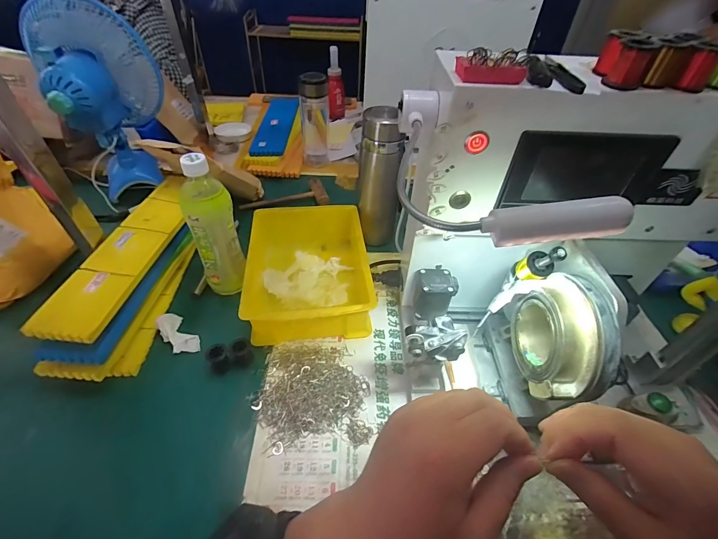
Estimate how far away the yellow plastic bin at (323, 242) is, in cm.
55.0
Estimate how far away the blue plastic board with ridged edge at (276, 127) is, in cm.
93.8
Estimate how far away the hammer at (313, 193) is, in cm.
74.5
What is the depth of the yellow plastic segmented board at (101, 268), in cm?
51.1
